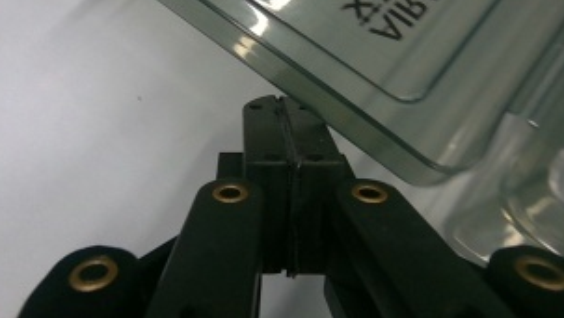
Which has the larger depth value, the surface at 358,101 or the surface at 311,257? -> the surface at 358,101
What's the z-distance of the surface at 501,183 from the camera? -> about 105 mm
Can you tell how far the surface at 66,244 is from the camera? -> about 101 mm
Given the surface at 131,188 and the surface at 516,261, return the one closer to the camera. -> the surface at 516,261
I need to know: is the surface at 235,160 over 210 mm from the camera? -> no
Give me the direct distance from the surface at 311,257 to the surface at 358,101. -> about 45 mm
